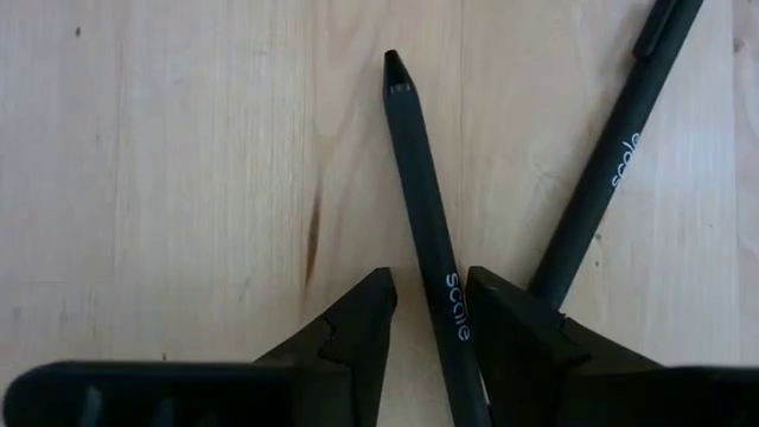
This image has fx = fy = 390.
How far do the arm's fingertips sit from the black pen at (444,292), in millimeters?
The gap is 22 millimeters.
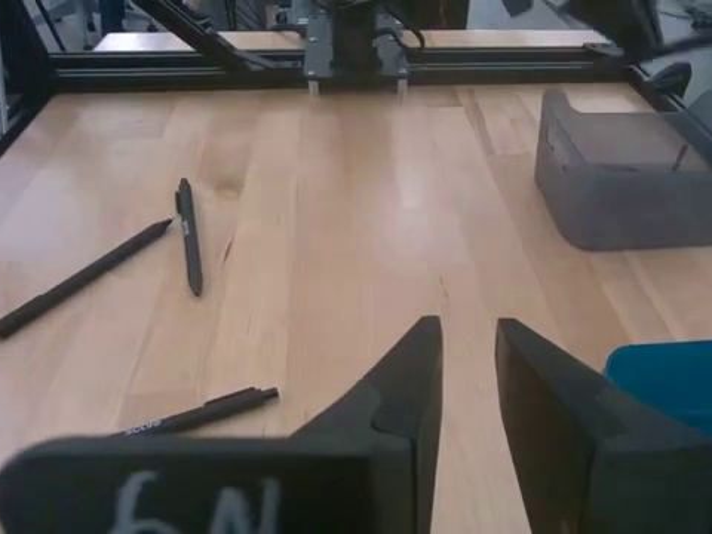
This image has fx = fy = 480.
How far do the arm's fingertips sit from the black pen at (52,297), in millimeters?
The gap is 353 millimeters.
